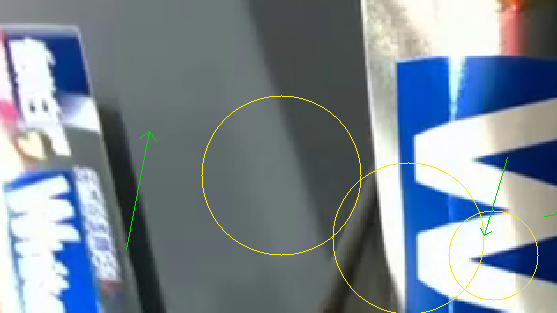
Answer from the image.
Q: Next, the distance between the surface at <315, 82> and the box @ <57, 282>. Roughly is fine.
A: 209mm
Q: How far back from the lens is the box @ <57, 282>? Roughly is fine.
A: 268mm
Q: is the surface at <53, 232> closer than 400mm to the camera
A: yes
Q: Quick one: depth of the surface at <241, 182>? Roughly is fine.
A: 379mm
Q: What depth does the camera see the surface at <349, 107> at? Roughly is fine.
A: 426mm
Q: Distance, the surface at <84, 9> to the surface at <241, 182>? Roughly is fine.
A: 125mm
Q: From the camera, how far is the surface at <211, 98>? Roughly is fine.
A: 399mm
